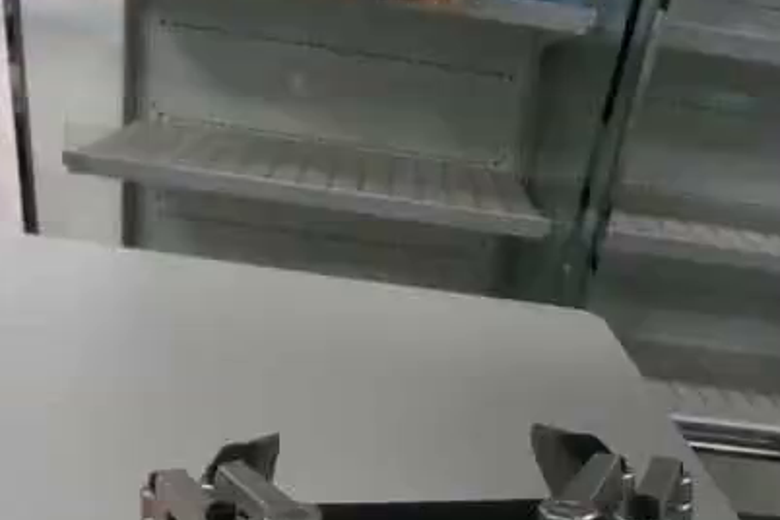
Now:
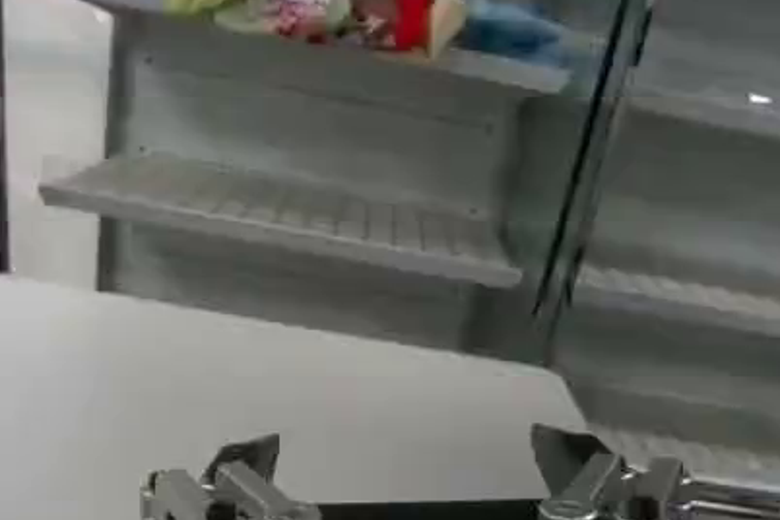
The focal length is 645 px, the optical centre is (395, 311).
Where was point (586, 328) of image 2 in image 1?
[619, 277]
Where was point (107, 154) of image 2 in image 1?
[127, 119]
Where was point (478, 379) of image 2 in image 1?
[518, 324]
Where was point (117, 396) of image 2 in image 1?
[165, 350]
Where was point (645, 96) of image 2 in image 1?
[675, 31]
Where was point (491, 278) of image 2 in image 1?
[519, 228]
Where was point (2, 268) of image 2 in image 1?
[31, 231]
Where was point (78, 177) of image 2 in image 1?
[100, 144]
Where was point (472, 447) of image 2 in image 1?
[518, 389]
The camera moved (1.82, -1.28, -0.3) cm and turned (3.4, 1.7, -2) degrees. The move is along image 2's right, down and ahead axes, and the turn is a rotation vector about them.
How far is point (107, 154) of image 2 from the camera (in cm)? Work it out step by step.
Match in image 1: (127, 119)
Lens distortion: small
Corrected for the turn = (127, 119) rotated by (-3.4, -1.7, 2) degrees = (115, 148)
Parallax in x = 115 - 107 = 8 px, too small to triangulate
Depth by eye ~ 147.3 cm
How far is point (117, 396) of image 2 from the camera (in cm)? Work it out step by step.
Match in image 1: (165, 350)
Lens distortion: small
Corrected for the turn = (165, 350) rotated by (-3.4, -1.7, 2) degrees = (140, 381)
Parallax in x = 140 - 117 = 23 px
Pixels from centre = 140 - 395 = -255 px
Depth = (focal length * move right - pixels from centre * move ahead) / parallax = (645 * 1.82 - (-255) * (-0.3)) / 23 = (1173.9 - 76.5) / 23 = 1097.4 / 23 = 47.7 cm
